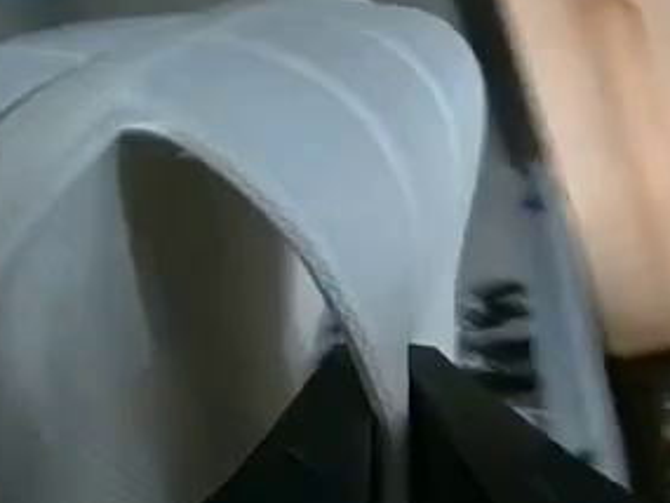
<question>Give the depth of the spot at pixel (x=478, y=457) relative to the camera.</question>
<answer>about 2.8 inches</answer>
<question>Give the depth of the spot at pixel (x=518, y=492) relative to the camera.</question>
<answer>about 2.6 inches</answer>
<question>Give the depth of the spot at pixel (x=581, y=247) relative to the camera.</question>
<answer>about 14.1 inches</answer>
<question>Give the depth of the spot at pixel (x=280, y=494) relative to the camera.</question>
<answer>about 2.5 inches</answer>
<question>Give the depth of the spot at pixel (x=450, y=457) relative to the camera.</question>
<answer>about 2.9 inches</answer>
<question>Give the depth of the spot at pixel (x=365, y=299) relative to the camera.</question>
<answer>about 3.7 inches</answer>
